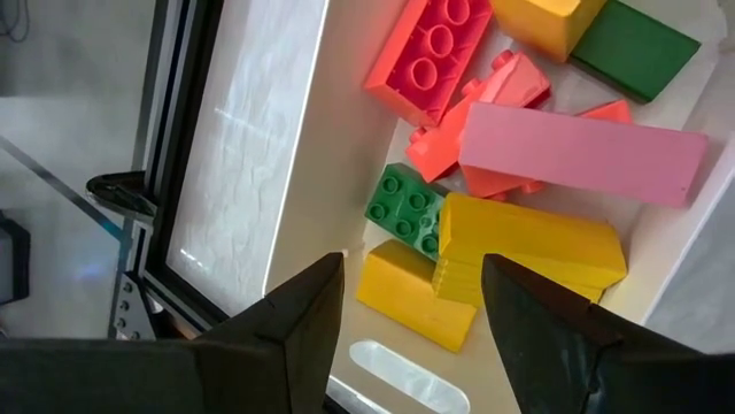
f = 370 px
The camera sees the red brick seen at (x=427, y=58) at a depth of 16.0 cm.
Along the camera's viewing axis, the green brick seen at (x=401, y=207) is 19.5 cm out.
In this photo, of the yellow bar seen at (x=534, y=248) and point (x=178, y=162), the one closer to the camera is the yellow bar seen at (x=534, y=248).
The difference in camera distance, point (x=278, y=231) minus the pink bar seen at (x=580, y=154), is 2.4 cm.
